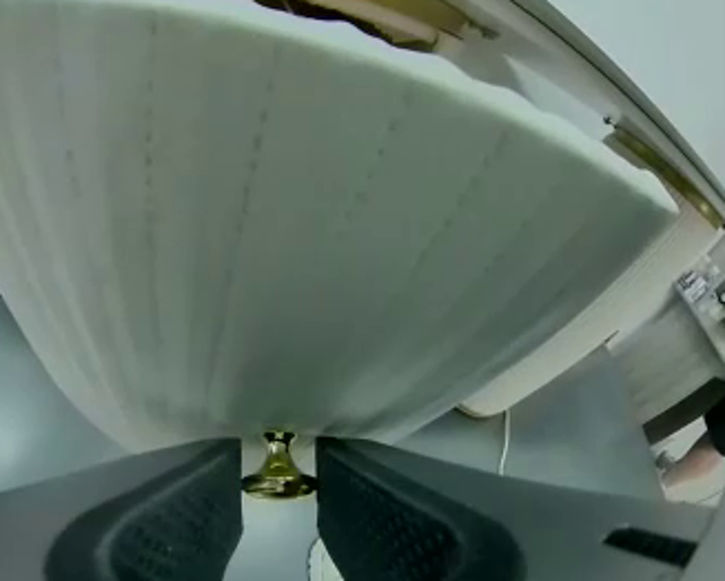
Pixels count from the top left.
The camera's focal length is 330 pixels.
Query: Report the depth value at the spot at (386,5).
Result: approx. 22.6 cm
Query: How far does the spot at (267,418) lie from the point of view of this shot?
Result: approx. 10.3 cm
Query: How much farther from the viewer is the spot at (537,100) than the spot at (25,409)?
Result: approx. 30.8 cm
Query: What's the depth of the spot at (14,360) in this frame?
Result: approx. 49.2 cm
